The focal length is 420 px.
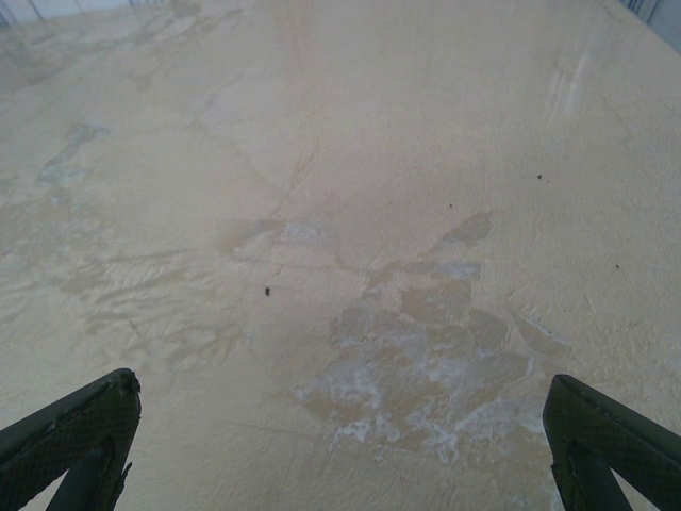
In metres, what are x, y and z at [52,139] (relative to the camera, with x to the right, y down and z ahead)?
(-0.183, -0.072, 0.266)

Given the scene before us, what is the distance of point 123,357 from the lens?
6.60 inches

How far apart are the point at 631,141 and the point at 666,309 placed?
0.327 ft

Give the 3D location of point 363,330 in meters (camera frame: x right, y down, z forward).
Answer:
(0.010, 0.030, 0.164)

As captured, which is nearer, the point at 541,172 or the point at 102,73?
the point at 541,172

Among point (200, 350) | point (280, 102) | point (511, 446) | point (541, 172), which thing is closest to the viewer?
point (511, 446)

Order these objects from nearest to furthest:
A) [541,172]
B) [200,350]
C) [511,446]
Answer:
[511,446] → [200,350] → [541,172]

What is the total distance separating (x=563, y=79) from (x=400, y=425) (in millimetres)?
226

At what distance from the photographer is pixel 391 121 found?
0.241 m

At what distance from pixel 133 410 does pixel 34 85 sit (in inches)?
12.88

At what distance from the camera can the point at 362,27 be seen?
0.313 metres

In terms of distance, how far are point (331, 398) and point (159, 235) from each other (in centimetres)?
11.9

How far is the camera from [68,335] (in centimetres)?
17.6

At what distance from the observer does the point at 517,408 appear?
0.463 feet

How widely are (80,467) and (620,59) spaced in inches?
12.88

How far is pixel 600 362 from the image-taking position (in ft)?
0.484

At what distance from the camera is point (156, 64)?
12.24 inches

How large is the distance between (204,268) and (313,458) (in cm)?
9.6

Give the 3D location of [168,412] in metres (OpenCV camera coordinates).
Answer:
(-0.062, 0.058, 0.152)

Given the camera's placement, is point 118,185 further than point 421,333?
Yes

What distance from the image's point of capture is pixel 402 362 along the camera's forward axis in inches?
6.10

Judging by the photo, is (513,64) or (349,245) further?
(513,64)

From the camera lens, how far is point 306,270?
0.603ft
